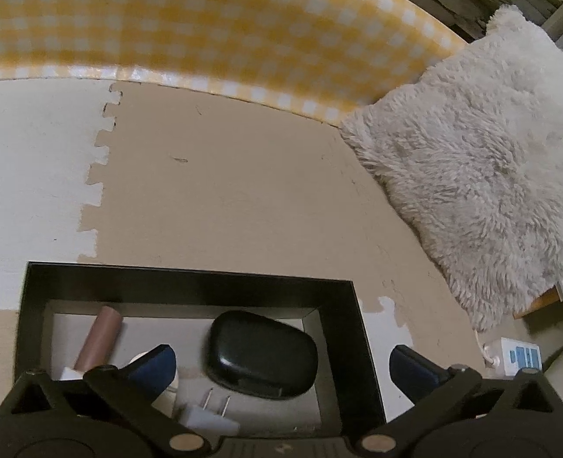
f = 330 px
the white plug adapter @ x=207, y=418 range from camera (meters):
0.162
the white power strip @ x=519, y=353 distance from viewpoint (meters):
0.360
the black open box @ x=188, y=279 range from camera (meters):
0.172
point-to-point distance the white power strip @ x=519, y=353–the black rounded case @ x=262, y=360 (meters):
0.413
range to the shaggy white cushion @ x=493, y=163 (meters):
0.317
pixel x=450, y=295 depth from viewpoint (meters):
0.379
